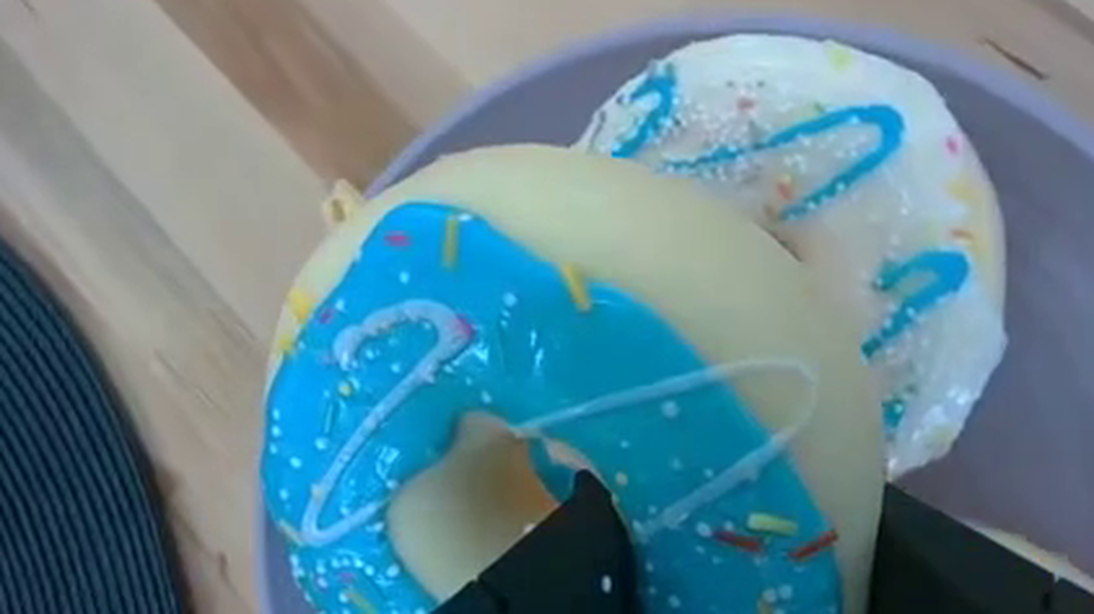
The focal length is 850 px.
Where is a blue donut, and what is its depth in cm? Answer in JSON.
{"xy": [454, 330], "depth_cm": 8.2}
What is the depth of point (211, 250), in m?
0.215
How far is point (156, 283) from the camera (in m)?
0.221
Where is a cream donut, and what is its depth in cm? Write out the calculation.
Pixel: (812, 133)
Edge pixels: (690, 47), (991, 366)
Span in the image = sqrt((991 - 690)**2 + (366 - 47)**2) = 439 px
Real span ~ 6.6 cm
Depth = focal length * real span / span in the image = 850 * 6.6 / 439 = 12.8 cm
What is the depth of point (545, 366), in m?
0.079
